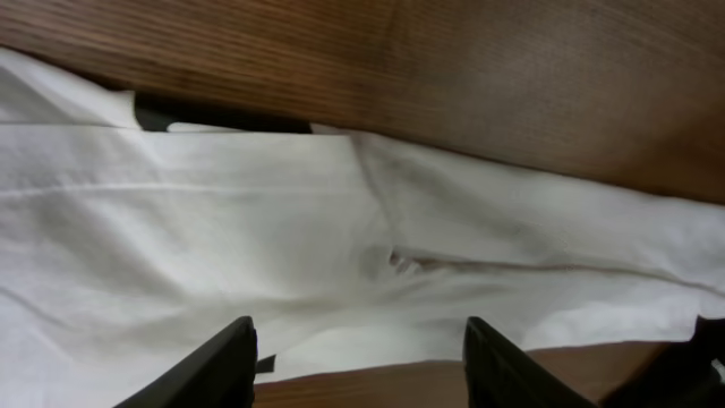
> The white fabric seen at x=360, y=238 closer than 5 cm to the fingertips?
No
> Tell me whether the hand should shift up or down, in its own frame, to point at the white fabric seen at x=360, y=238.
Down
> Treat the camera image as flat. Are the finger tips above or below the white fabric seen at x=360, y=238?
Below
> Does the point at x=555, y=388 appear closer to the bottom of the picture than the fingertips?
Yes
